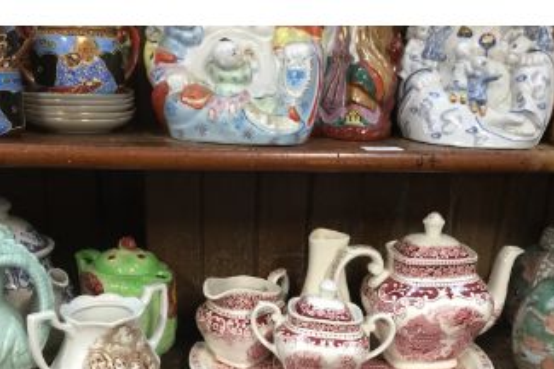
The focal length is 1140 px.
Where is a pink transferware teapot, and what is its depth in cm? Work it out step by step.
Location: (433, 296)
Edges: (380, 337), (513, 246)
Apparent span = √((513 − 380)² + (337 − 246)²) = 161 px
Physical span ≈ 19.1 cm
Distance = focal length × physical span ÷ apparent span = 1140 × 19.1 ÷ 161 = 135.2 cm
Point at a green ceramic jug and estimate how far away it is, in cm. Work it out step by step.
Location: (130, 281)
Edges: (80, 250), (176, 320)
Apparent span = √((176 − 80)² + (320 − 250)²) = 119 px
Physical span ≈ 13.8 cm
Distance = focal length × physical span ÷ apparent span = 1140 × 13.8 ÷ 119 = 132.2 cm
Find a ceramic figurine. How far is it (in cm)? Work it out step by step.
Location: (239, 82)
Edges: (149, 77), (319, 86)
Apparent span = √((319 − 149)² + (86 − 77)²) = 170 px
Physical span ≈ 18.5 cm
Distance = focal length × physical span ÷ apparent span = 1140 × 18.5 ÷ 170 = 124.1 cm
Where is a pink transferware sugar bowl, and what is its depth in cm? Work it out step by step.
Location: (321, 337)
Edges: (253, 330), (391, 342)
Apparent span = √((391 − 253)² + (342 − 330)²) = 139 px
Physical span ≈ 15.8 cm
Distance = focal length × physical span ÷ apparent span = 1140 × 15.8 ÷ 139 = 129.6 cm
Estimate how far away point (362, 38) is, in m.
1.292
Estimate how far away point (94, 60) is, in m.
1.229
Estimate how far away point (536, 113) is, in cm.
129.5
